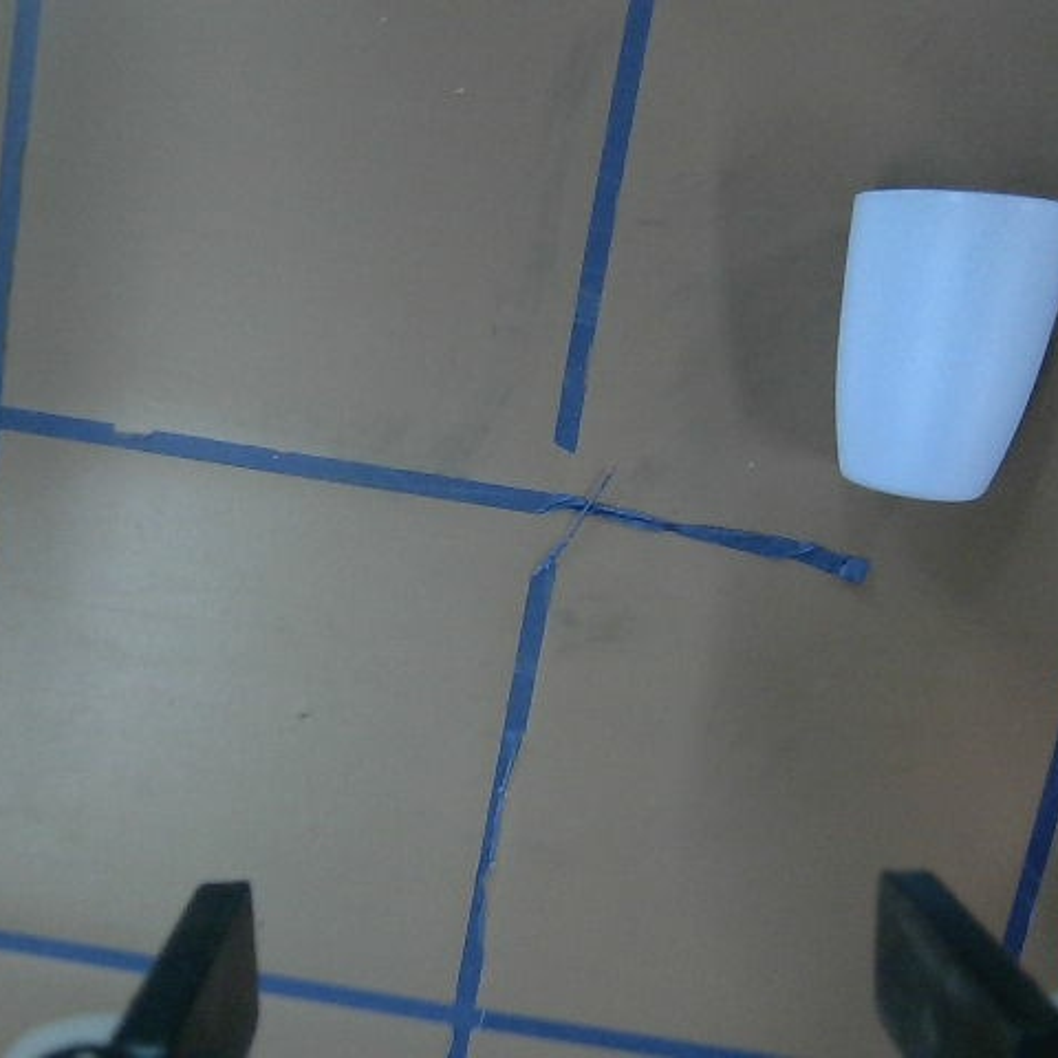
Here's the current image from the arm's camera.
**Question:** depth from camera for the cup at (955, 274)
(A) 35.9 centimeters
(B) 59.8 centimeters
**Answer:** A

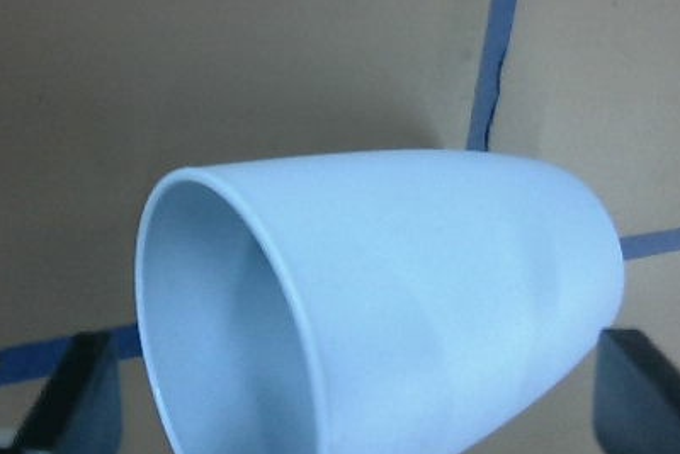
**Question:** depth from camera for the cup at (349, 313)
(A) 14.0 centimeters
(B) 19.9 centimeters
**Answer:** A

